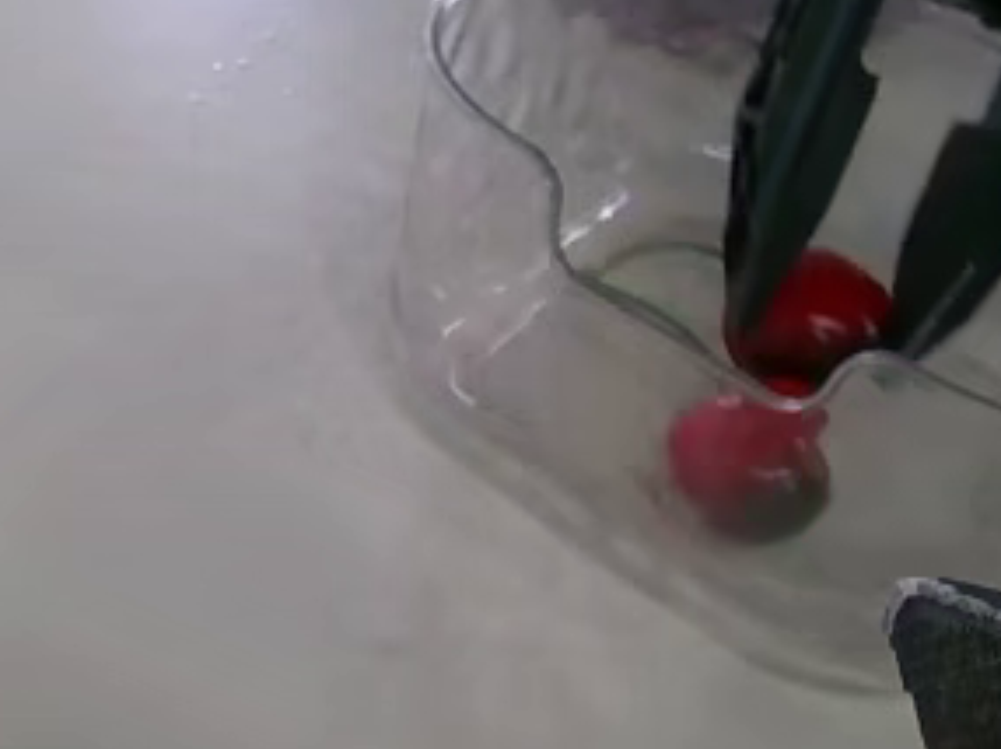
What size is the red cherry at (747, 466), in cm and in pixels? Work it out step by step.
Physical size ≈ 2.7 cm
Edge pixels: (747, 400), (747, 540)
Size in the image = 540 - 400 = 140 px
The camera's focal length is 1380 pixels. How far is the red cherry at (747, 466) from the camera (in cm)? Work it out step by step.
Distance from the camera = focal length * physical size / size in the image = 1380 * 2.7 / 140 = 26.6 cm
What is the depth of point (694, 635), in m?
0.252
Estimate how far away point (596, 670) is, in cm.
24.4
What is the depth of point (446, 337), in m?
0.298
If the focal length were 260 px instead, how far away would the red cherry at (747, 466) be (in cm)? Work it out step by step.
Distance from the camera = focal length * physical size / size in the image = 260 * 2.7 / 140 = 5.0 cm
